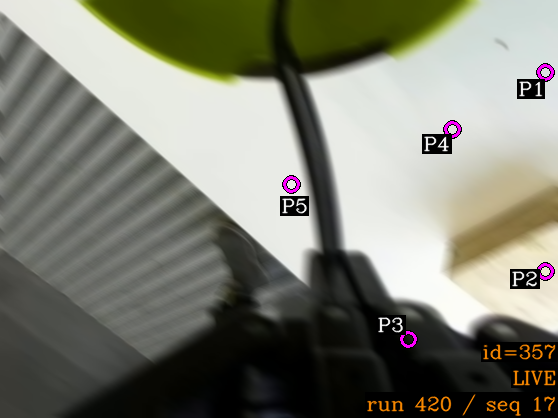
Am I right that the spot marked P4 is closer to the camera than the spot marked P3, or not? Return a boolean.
False
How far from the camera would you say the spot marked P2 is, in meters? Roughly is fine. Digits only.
0.32
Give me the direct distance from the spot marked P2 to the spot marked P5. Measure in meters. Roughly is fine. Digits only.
0.15
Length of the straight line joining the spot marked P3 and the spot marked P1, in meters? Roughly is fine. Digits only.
0.20
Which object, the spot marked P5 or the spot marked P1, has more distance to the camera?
spot marked P5
